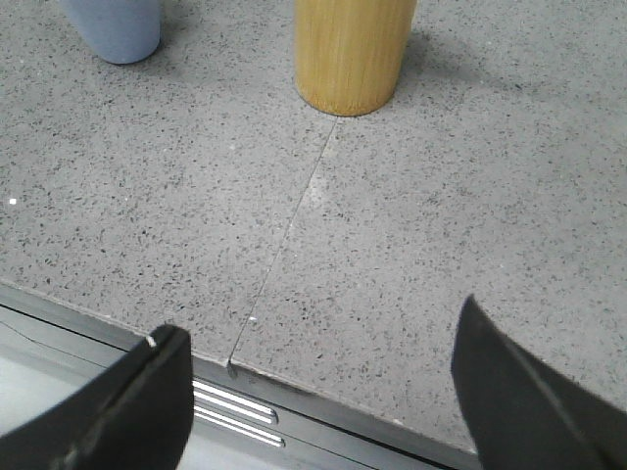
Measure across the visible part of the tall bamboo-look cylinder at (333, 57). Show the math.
Actual size: about 7.4 cm
Edges: (295, 57), (402, 57)
Size in pixels = 402 - 295 = 107 px
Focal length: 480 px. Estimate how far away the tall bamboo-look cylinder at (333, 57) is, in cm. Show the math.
Distance = focal length * actual size / size in pixels = 480 * 7.4 / 107 = 33.2 cm
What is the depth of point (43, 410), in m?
1.030
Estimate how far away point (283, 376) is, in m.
0.265
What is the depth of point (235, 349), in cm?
27.3
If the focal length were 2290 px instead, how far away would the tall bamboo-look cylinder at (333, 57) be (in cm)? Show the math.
Distance = focal length * actual size / size in pixels = 2290 * 7.4 / 107 = 158.4 cm
